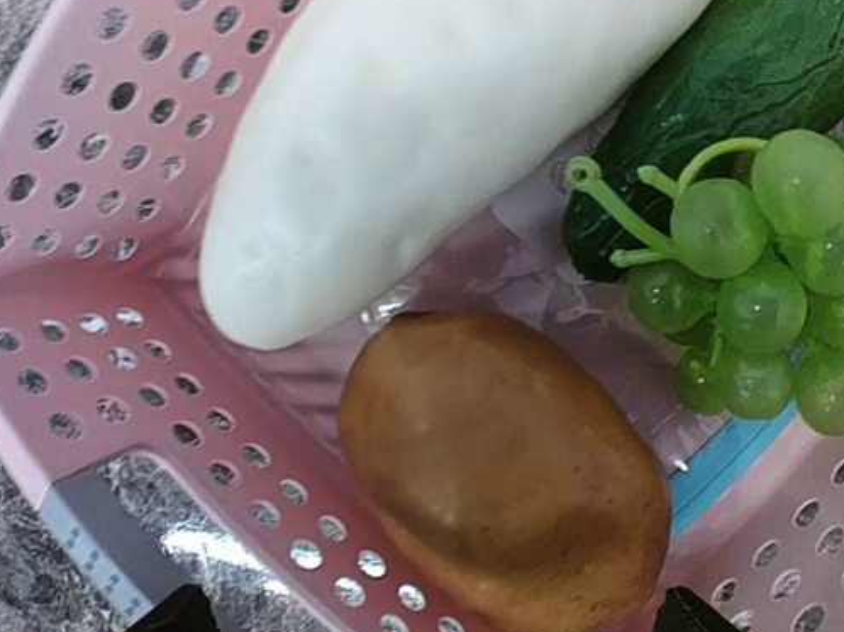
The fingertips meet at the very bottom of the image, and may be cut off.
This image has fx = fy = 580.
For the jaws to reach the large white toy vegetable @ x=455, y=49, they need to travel 0.3 cm right, 9.1 cm up and 4.2 cm forward.
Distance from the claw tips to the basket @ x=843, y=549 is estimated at 10.2 cm.
